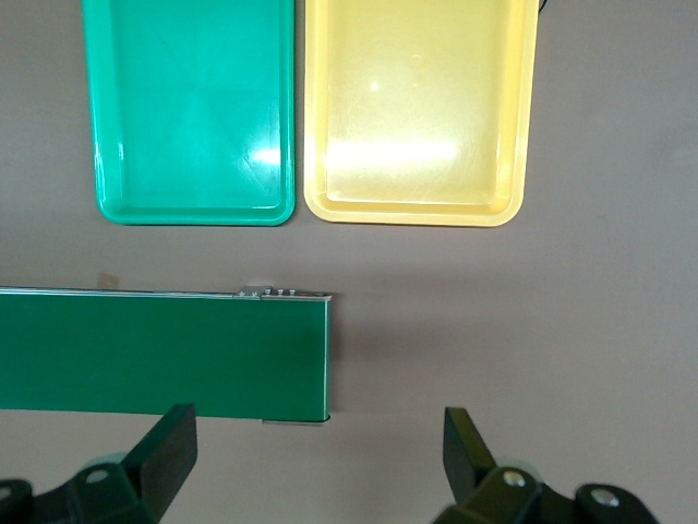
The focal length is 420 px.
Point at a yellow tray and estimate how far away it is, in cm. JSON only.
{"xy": [419, 110], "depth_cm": 52.1}
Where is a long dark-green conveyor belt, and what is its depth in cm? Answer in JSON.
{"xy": [165, 349], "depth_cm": 50.4}
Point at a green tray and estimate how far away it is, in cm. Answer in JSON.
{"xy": [192, 110], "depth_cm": 53.2}
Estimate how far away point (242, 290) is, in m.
0.545
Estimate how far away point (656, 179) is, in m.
0.520
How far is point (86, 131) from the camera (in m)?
0.541
